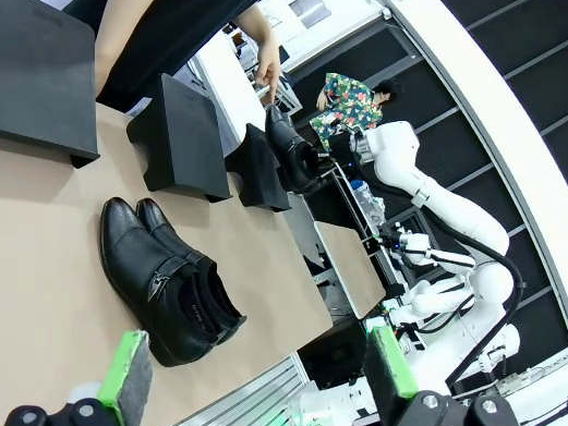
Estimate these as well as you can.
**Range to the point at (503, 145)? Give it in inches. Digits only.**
165.0

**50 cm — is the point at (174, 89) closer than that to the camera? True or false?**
False.

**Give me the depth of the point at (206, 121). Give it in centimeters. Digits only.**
87.5

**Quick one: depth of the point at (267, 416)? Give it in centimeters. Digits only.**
89.9

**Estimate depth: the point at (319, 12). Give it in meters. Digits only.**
5.136

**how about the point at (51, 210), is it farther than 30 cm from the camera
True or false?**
True.

